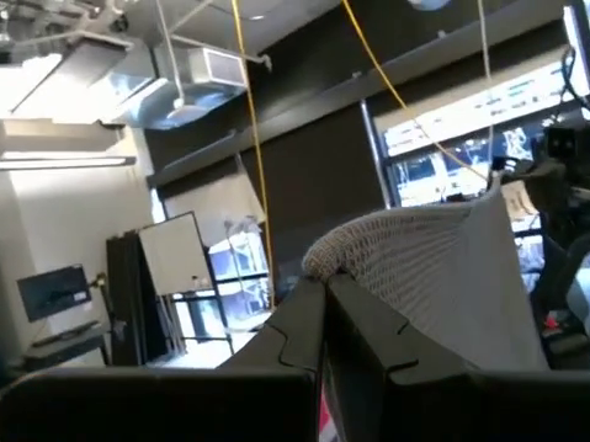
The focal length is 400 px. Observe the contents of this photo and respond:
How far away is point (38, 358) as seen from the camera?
8.930ft

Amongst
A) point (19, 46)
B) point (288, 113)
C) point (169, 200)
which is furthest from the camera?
point (169, 200)

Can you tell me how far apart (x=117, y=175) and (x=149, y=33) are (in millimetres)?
2076

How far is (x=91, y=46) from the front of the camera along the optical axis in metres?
2.35

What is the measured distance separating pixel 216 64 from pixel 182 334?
318.9 centimetres

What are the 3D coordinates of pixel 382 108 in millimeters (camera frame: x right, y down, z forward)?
(741, -951, 3405)

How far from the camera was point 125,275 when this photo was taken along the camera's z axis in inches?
178.63

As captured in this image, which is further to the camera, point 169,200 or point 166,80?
point 169,200

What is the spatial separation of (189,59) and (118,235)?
228.3 cm

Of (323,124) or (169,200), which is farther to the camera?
(169,200)

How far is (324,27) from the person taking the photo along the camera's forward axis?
3.48 metres

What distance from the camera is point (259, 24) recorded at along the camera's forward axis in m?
3.29

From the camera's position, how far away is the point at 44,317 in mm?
2842

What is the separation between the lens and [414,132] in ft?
10.85

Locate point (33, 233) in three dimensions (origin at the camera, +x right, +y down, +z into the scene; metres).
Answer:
(-2.443, 0.115, 3.645)

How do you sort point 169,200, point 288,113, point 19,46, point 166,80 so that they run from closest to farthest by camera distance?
1. point 19,46
2. point 166,80
3. point 288,113
4. point 169,200

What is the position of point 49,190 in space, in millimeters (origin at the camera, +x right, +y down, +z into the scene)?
(-2410, -303, 3842)

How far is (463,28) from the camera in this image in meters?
2.95

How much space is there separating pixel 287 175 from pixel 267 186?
25.7cm

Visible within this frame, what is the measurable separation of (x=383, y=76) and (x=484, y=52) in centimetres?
75.1

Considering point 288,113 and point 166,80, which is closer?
point 166,80

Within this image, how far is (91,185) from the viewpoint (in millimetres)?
4219

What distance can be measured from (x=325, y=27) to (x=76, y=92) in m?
2.09
